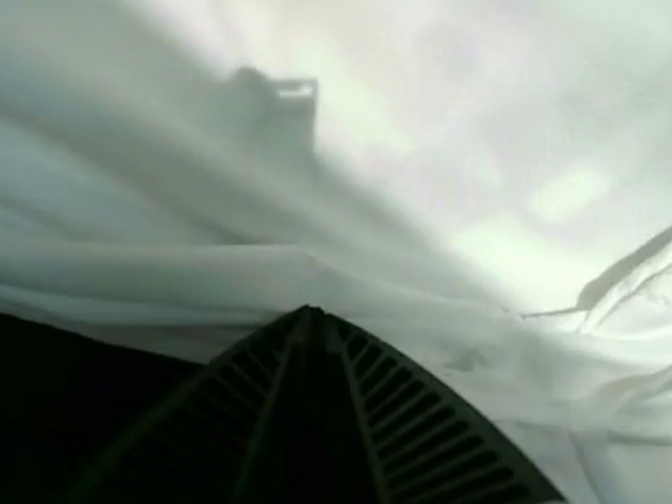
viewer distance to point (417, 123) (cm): 13.0
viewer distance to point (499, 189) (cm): 13.5
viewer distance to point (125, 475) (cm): 9.0
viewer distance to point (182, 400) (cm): 10.6
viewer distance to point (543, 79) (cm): 12.6
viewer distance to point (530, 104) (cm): 12.8
